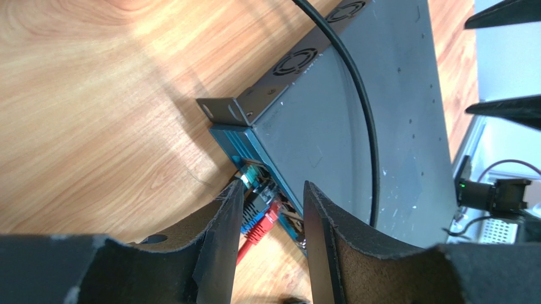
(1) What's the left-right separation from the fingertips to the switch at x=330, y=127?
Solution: 4.4cm to the right
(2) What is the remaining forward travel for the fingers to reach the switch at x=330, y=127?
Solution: roughly 7.2cm
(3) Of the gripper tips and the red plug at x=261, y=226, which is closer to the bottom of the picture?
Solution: the red plug at x=261, y=226
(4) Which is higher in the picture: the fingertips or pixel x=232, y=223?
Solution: the fingertips
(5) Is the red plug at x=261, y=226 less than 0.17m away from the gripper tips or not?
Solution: yes
